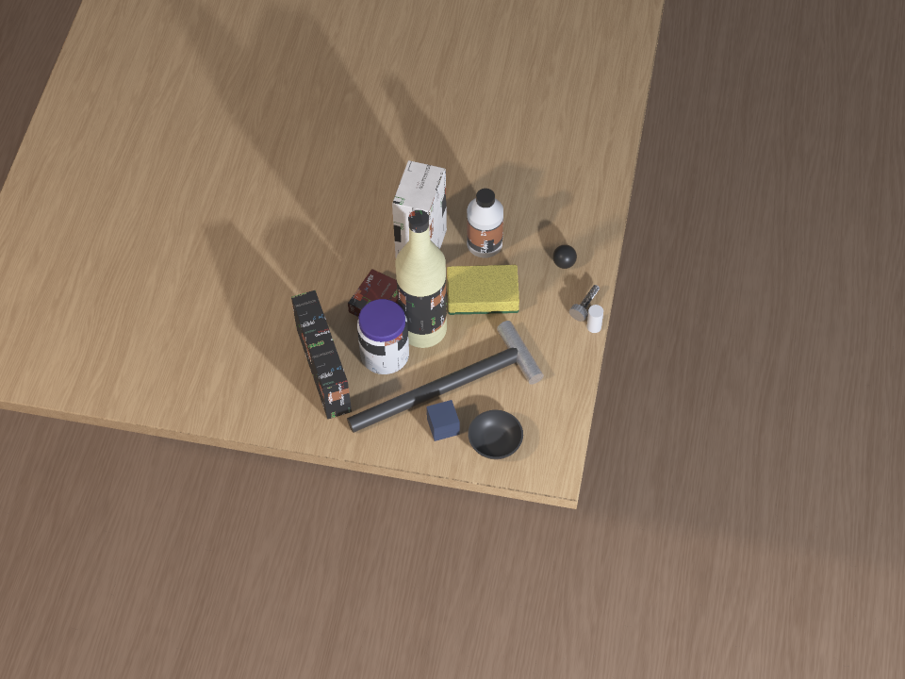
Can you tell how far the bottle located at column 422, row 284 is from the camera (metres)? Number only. 2.44
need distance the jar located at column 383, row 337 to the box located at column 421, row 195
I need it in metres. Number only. 0.24
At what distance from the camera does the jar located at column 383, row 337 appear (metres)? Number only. 2.48
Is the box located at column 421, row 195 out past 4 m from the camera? nope
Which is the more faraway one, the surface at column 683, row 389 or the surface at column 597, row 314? surface at column 683, row 389
